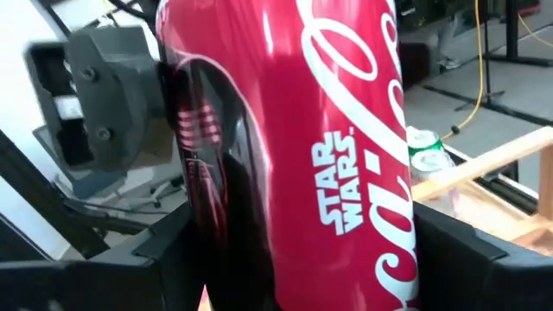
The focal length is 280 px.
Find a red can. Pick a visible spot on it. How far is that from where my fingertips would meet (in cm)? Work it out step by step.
Where the fingertips would meet: at (309, 202), depth ≈ 10.9 cm
Red can: at (285, 92), depth ≈ 6.0 cm
Forward = object depth − fingertip depth = 6.0 − 10.9 = -4.9 cm
Right of the fingertips ≈ -1.0 cm
Down from the fingertips ≈ -3.2 cm
Straight-line distance = √(forward² + right² + down²) = √((-4.9)² + (-1.0)² + (-3.2)²) = 5.9 cm
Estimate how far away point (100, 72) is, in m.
0.111
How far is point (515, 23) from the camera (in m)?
2.529
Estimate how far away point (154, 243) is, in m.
0.066
